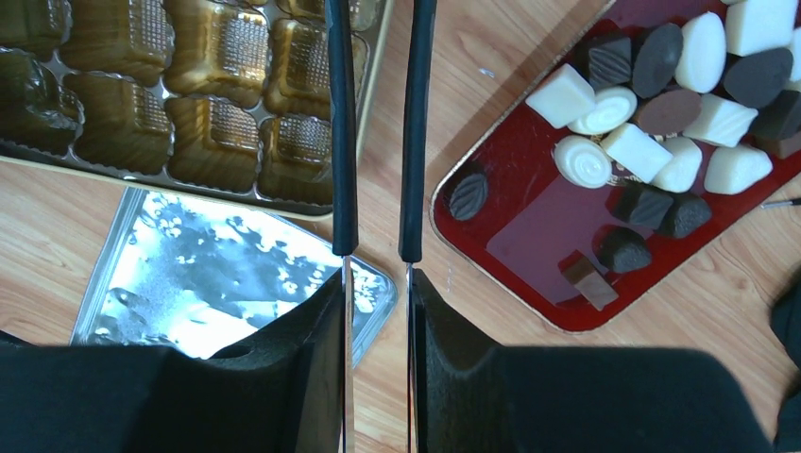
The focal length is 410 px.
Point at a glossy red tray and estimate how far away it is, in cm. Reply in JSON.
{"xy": [540, 219], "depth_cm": 27.3}
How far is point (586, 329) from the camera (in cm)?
29.1
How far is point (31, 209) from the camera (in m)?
0.256
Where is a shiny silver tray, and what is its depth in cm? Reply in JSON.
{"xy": [210, 266], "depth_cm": 27.6}
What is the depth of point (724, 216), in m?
0.262
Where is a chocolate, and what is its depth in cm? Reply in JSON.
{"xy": [758, 73], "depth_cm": 22.2}
